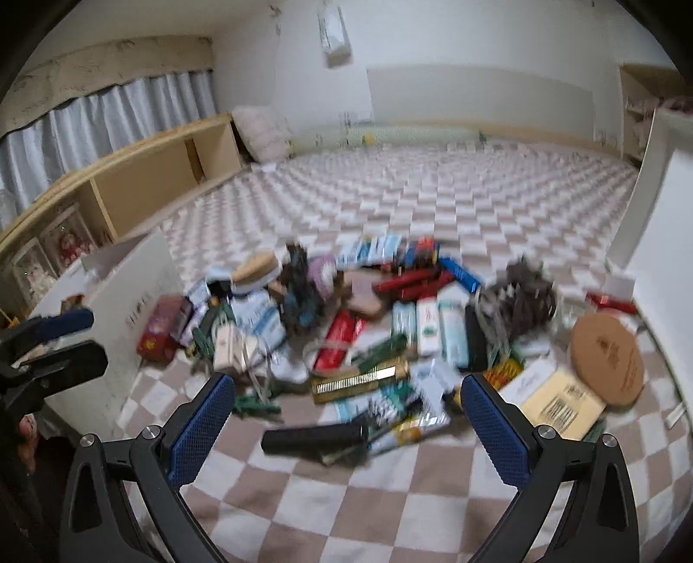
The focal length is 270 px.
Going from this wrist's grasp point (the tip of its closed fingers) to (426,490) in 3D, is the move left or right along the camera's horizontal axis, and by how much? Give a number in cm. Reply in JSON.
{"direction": "right", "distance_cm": 4.7}

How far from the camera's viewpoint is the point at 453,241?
1.196 ft

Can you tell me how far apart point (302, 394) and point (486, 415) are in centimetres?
16.1

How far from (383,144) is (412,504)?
1216mm

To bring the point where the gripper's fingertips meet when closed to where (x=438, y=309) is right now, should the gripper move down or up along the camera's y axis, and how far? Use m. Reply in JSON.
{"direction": "up", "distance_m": 0.025}

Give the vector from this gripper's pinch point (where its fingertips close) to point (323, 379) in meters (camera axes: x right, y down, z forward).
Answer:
(-0.022, 0.030, 0.082)

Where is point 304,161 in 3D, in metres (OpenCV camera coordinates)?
(-0.188, -0.582, 1.022)

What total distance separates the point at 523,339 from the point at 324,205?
504 millimetres

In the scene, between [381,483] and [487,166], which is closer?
[381,483]

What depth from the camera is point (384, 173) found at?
27.61 inches

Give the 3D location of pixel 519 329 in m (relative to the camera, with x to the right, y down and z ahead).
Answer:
(0.144, 0.026, 0.192)

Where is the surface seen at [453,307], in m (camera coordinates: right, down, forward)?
(0.104, 0.009, 0.253)

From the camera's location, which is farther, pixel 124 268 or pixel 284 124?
pixel 284 124

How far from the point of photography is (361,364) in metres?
0.21

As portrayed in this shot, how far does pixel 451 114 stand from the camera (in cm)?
96.0

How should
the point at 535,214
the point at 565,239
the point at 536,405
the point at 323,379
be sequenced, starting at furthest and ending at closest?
the point at 535,214
the point at 565,239
the point at 323,379
the point at 536,405

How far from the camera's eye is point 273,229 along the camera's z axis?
1.738 ft

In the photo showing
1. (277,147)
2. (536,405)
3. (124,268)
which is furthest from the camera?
(277,147)

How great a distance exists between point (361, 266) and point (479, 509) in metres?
0.29

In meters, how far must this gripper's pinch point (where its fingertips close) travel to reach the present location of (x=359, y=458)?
0.08

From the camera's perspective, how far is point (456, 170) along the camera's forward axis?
2.153ft

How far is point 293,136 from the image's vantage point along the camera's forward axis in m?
1.13

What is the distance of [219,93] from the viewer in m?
1.08

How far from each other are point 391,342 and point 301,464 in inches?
4.77

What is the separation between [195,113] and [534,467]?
64.09 inches

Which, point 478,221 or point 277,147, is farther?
point 277,147

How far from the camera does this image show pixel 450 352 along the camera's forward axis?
8.38 inches
